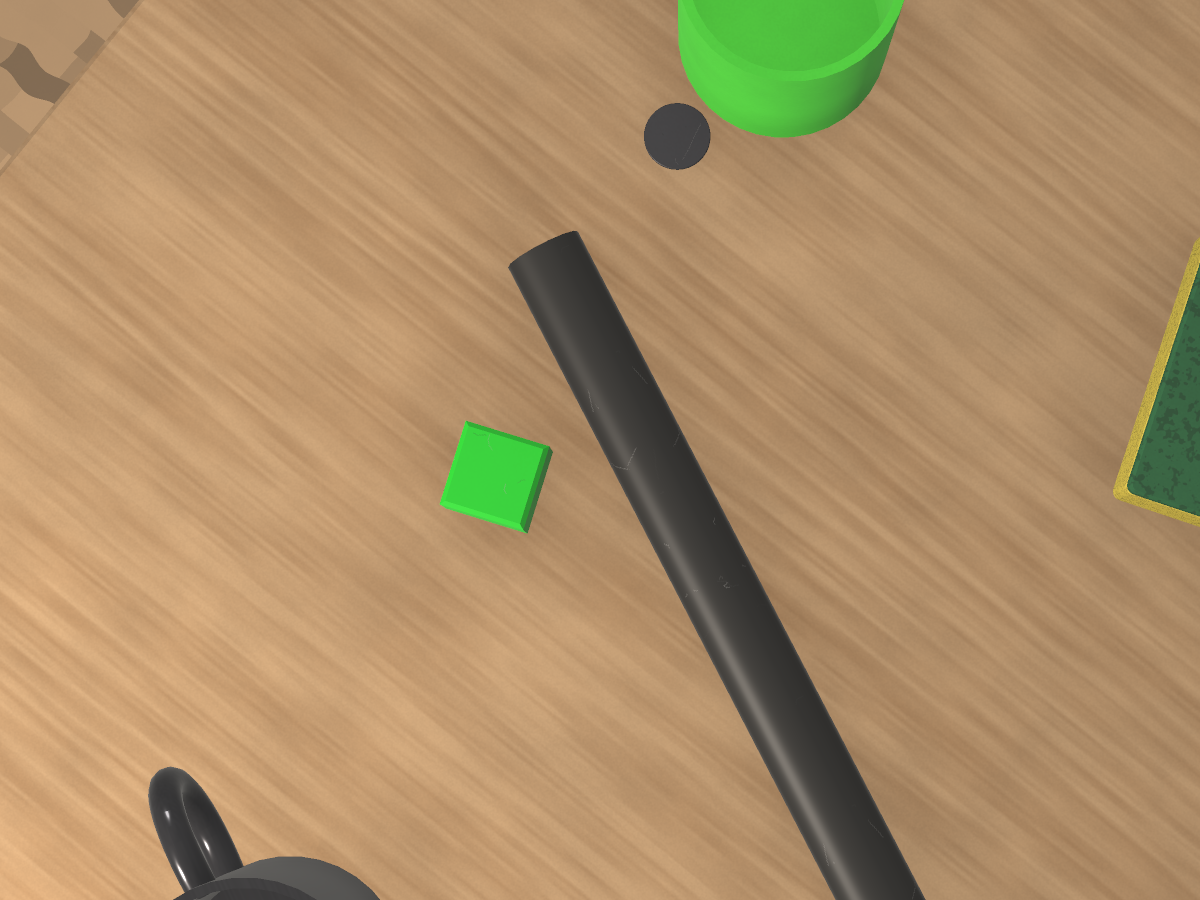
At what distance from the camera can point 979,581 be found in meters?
0.936

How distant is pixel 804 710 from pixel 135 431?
0.233 metres

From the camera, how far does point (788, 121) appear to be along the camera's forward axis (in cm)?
92.1

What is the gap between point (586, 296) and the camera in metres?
0.922

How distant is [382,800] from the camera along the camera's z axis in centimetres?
93.6

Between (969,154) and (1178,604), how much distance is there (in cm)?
15.9

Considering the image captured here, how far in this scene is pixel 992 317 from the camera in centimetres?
94.2

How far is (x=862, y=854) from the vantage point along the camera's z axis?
90.5cm

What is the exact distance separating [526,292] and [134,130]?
14.2 cm

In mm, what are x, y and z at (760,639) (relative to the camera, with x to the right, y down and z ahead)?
(50, 59, 912)

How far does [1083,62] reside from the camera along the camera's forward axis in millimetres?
947

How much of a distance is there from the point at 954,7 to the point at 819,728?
23.7cm

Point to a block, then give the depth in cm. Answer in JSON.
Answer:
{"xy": [496, 477], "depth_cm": 91.5}

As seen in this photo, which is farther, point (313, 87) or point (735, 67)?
point (313, 87)

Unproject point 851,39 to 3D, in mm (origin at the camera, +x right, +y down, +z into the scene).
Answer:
(81, -132, 946)

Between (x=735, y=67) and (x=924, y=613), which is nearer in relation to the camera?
(x=735, y=67)

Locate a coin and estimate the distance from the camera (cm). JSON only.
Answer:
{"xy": [677, 136], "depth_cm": 94.7}

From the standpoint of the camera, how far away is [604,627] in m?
0.938
